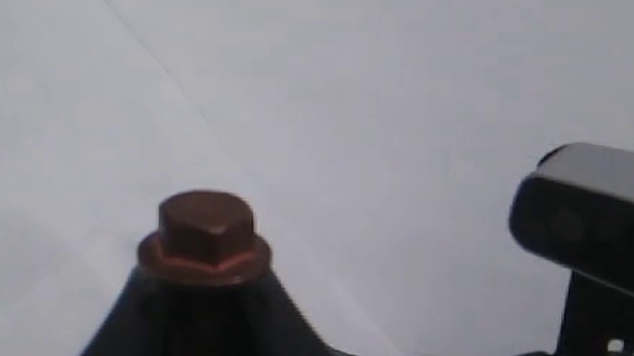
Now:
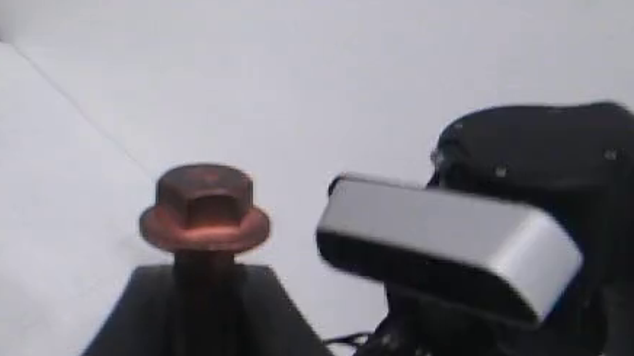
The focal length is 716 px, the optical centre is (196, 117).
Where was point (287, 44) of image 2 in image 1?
out of view
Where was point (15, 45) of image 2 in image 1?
out of view
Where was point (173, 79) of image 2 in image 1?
out of view
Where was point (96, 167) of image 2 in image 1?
[121, 72]
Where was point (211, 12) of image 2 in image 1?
out of view
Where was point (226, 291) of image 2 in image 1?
on the gripper
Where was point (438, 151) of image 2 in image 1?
moved
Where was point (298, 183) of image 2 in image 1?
[352, 116]
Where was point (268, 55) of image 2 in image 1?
out of view
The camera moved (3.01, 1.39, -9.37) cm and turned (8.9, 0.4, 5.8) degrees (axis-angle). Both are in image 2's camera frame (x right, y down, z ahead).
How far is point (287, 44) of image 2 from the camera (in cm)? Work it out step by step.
In image 1: out of view, so can't triangulate
Depth ≈ 65.0 cm
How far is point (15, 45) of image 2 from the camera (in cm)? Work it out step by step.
In image 1: out of view, so can't triangulate
Depth ≈ 76.4 cm
